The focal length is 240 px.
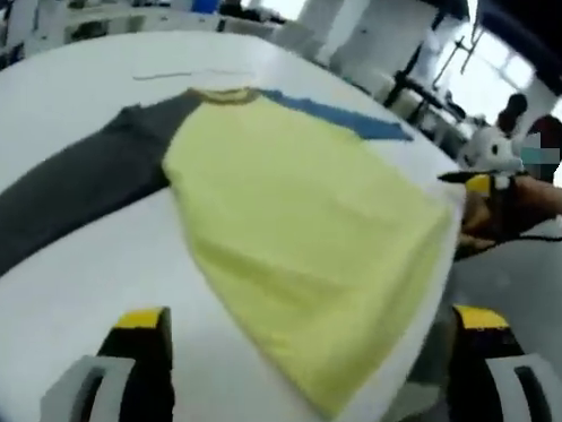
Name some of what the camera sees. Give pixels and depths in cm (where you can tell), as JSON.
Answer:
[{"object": "shirt", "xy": [299, 215], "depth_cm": 23.1}, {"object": "grey sleeve", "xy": [50, 199]}, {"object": "big white table", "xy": [72, 272]}]

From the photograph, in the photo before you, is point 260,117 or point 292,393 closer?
point 292,393

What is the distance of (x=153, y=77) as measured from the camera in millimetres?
363

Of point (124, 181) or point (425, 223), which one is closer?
point (124, 181)

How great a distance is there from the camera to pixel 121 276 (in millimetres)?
141

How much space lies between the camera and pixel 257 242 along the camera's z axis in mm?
194

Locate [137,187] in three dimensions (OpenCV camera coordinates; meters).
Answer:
(-0.133, -0.021, 0.192)

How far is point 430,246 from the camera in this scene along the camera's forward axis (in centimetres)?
27.2

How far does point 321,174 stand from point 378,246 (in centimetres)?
11.1

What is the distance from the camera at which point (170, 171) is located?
8.30 inches

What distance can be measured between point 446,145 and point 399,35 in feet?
10.72

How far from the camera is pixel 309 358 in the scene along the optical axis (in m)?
0.14

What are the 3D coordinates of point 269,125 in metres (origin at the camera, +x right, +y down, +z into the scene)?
(-0.018, -0.126, 0.339)

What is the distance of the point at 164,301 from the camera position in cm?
14.2

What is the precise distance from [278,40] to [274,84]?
7.019 ft

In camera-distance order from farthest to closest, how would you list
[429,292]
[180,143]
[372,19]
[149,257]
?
[372,19] > [180,143] > [429,292] > [149,257]

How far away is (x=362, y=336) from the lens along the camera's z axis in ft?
0.53

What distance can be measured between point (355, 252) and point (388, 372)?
0.388 ft
